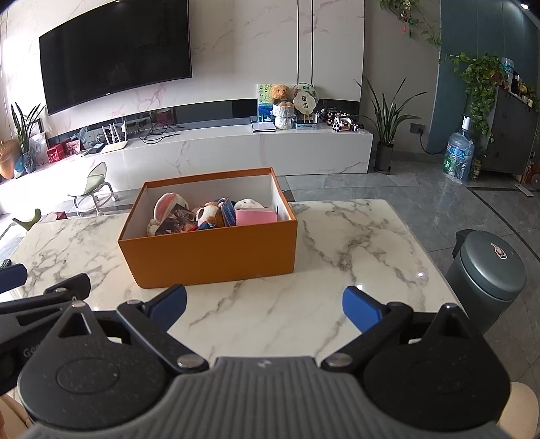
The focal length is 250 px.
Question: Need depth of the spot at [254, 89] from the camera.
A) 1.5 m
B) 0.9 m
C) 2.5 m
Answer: A)

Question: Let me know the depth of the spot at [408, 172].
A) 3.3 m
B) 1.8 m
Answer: B)

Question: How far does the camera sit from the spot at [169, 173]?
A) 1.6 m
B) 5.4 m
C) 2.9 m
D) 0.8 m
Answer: A)

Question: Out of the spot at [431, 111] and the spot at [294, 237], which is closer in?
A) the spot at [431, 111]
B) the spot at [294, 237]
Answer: B)

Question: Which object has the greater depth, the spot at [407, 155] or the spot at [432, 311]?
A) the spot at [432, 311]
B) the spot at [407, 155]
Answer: B)

